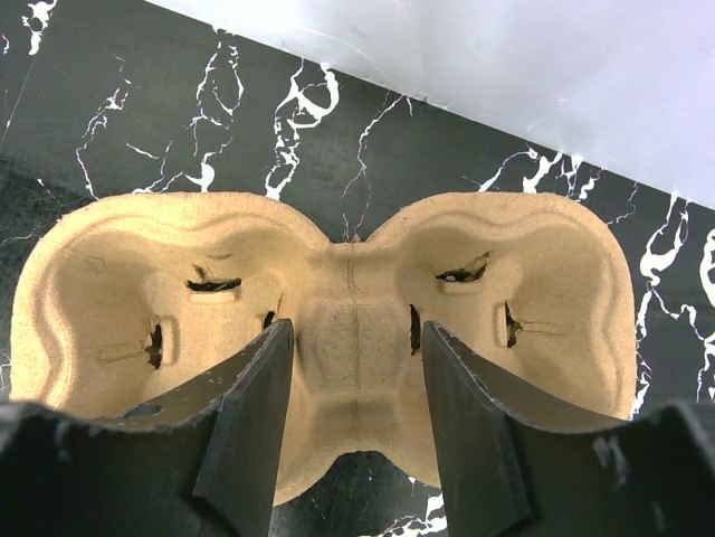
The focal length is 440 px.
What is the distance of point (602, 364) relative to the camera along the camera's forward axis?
0.146m

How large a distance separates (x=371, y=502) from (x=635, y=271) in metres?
0.196

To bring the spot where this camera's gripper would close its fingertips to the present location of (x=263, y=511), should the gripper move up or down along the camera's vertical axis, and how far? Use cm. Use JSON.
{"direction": "down", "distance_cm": 3.8}

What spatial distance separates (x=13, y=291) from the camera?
20.2 cm

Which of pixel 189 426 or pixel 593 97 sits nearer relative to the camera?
pixel 189 426

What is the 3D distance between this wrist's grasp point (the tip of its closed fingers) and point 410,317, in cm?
2.0

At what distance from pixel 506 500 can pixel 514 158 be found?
21.2 centimetres

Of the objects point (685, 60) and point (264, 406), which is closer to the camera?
point (264, 406)

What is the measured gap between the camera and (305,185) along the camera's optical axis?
0.735 ft

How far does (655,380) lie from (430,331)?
19.3cm

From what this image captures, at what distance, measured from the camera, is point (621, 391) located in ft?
0.474

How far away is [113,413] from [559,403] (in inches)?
5.51

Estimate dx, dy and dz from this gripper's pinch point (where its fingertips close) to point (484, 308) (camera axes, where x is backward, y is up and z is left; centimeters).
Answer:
(-2.6, 0.5, -5.1)

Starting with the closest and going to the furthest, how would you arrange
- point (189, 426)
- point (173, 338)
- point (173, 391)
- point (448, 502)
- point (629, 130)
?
point (189, 426) < point (173, 391) < point (448, 502) < point (173, 338) < point (629, 130)

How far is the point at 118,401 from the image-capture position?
15.1cm

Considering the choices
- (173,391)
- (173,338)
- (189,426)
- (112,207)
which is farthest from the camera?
(173,338)

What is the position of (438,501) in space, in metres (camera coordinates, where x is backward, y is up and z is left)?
(-0.228, -0.120, -0.040)

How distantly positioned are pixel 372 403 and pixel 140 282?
0.096 metres

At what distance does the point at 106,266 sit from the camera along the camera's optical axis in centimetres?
14.8

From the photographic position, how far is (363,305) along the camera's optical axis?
14.1 cm

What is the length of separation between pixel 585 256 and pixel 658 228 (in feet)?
0.470

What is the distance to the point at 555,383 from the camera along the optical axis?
16.0cm

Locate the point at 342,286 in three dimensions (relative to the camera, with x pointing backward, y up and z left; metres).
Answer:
(-0.144, -0.004, 0.006)

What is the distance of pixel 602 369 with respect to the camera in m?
0.146

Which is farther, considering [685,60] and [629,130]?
[629,130]

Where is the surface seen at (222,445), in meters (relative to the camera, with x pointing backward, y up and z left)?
(-0.075, -0.030, 0.024)

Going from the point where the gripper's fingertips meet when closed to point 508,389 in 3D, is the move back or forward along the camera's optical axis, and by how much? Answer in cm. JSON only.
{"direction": "back", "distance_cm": 6.2}
